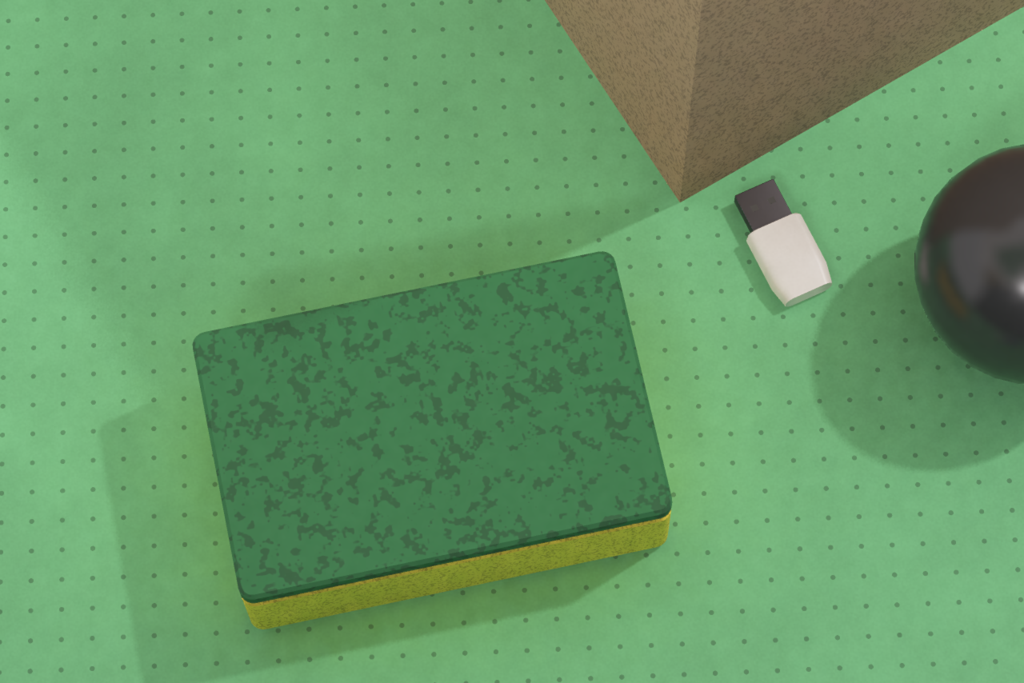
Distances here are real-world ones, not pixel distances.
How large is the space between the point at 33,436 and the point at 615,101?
18.6 centimetres

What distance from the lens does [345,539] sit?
79.0 centimetres

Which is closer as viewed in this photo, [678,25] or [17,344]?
[678,25]

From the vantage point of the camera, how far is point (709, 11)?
74.1 cm

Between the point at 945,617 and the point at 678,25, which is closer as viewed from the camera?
the point at 678,25

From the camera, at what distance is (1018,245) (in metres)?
0.785

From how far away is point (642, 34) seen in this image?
79.8cm

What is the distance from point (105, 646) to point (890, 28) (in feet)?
0.875

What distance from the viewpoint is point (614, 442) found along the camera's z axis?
0.797 metres

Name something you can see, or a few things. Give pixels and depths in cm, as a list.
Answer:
- sponge [432,440]: 79.8 cm

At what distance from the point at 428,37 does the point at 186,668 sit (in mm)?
192

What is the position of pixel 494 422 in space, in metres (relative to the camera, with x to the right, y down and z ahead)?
(-0.005, 0.021, 0.799)

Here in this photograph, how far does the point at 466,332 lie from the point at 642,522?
6.8 centimetres

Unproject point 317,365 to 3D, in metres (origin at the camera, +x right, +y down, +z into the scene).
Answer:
(-0.051, 0.006, 0.805)

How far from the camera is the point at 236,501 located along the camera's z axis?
79.3cm

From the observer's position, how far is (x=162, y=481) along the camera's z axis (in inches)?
32.75

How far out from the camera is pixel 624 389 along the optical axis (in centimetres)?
80.2

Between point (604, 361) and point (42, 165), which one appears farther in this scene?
point (42, 165)
